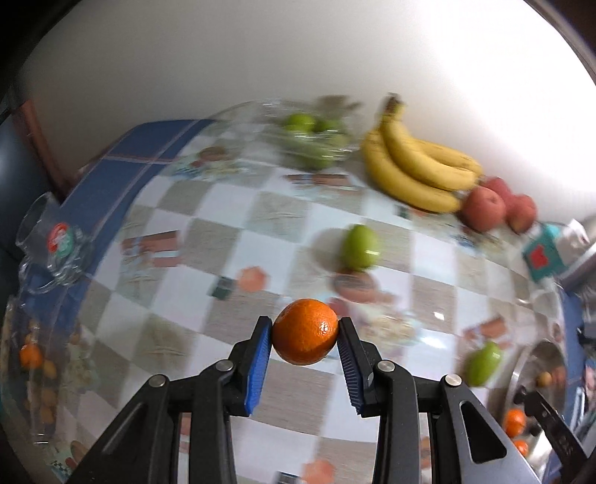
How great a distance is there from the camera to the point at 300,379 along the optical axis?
0.186 meters

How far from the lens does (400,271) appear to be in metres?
0.244

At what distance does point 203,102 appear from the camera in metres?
0.363

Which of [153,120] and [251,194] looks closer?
[251,194]

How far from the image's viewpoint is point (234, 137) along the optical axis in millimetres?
352

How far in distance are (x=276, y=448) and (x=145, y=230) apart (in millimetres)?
292

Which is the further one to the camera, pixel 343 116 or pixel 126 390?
pixel 343 116

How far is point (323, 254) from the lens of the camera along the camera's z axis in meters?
0.249

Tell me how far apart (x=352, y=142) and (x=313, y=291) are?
0.218 meters

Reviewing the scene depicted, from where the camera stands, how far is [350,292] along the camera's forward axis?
23.0 centimetres

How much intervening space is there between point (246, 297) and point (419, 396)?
0.186 metres

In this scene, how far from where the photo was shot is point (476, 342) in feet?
0.676

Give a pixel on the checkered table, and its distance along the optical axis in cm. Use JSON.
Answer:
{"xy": [224, 238], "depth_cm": 24.8}

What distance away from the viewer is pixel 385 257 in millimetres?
252

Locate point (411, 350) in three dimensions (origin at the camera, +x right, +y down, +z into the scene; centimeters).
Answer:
(11.2, 9.0, 20.3)

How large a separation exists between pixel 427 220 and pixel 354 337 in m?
0.263

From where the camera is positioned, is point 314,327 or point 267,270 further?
point 267,270

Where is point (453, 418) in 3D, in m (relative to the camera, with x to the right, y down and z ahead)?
(0.044, 0.046, 0.044)
